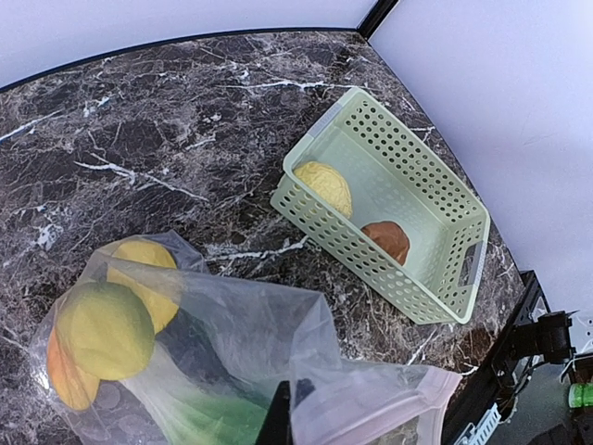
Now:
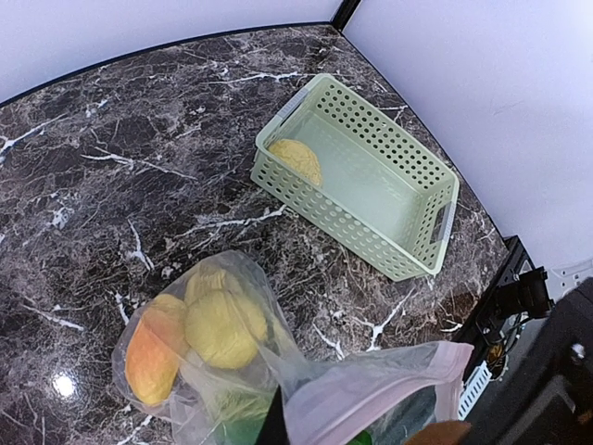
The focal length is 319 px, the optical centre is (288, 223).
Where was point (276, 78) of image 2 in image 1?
[301, 87]
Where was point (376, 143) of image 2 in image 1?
[407, 169]
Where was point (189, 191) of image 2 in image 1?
[199, 214]
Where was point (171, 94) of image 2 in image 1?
[183, 96]
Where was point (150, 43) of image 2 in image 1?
[162, 35]
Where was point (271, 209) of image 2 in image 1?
[291, 241]
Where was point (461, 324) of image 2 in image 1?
[477, 366]
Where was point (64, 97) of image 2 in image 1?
[60, 91]
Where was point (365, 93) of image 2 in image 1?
[393, 110]
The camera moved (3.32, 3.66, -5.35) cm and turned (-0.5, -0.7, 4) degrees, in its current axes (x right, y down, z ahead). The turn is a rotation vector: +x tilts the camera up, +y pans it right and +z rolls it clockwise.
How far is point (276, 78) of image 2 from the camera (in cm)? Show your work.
Same point in image 1: (301, 87)
Lens distortion: too large to triangulate
Depth by eye ≈ 54.6 cm
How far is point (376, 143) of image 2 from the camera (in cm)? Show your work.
Same point in image 1: (407, 169)
Lens distortion: too large to triangulate
Depth by eye ≈ 51.9 cm
